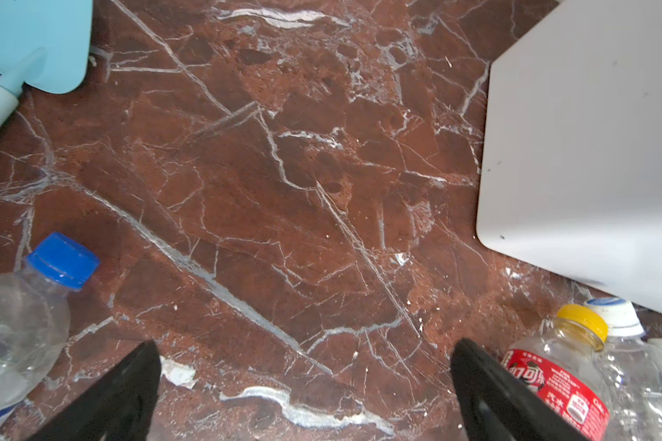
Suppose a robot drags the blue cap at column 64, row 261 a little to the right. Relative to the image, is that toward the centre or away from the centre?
toward the centre

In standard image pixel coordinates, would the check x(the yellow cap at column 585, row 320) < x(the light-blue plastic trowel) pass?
no

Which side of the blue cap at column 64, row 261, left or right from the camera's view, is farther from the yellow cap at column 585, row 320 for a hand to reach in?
left

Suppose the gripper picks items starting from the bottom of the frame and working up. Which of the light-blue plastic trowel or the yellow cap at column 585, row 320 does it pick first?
the yellow cap

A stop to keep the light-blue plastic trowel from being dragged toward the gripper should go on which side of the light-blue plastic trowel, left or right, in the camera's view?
right

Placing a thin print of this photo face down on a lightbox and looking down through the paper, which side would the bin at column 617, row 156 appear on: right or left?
left

